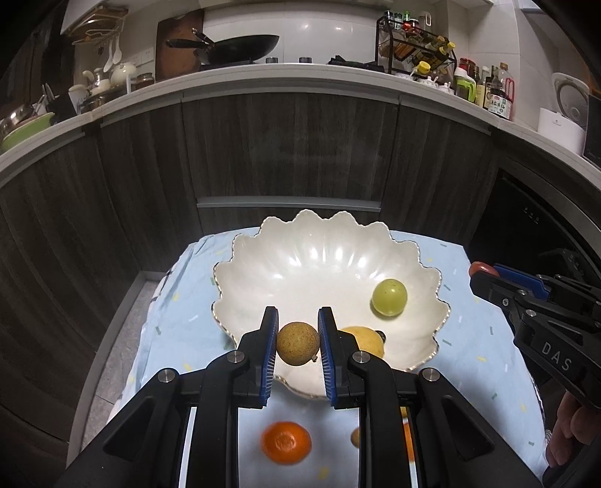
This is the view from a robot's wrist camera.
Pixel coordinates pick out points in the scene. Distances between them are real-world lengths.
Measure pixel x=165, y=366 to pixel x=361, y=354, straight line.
24.7 cm
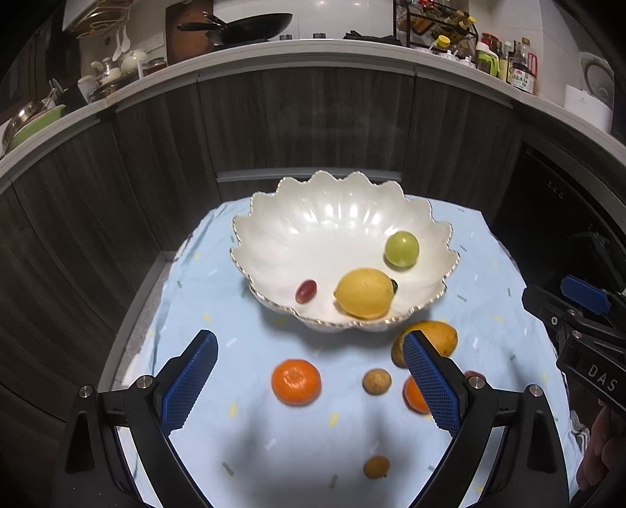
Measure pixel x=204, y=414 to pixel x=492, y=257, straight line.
46.5 cm
